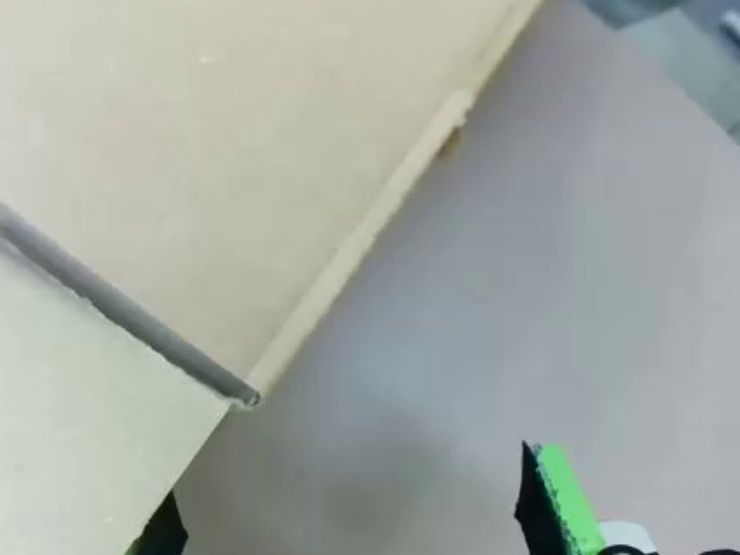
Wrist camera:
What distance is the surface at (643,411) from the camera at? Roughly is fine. 27 cm
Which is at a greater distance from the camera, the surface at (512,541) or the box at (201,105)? the surface at (512,541)
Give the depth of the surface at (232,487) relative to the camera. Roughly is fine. 23 cm
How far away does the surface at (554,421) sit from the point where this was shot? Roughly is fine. 26 cm
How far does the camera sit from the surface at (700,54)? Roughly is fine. 125 cm
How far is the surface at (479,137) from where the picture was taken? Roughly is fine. 28 cm
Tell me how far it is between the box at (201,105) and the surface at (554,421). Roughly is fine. 20 cm
